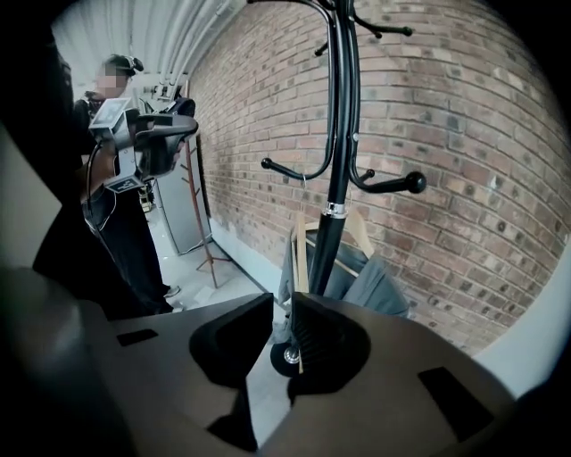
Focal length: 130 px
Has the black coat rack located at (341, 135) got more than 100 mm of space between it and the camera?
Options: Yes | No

Yes

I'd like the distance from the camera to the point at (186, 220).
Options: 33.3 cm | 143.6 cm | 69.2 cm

143.6 cm

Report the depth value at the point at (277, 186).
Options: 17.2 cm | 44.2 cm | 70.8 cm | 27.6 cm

70.8 cm

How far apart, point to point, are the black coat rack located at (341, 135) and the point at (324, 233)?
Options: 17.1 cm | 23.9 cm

17.1 cm

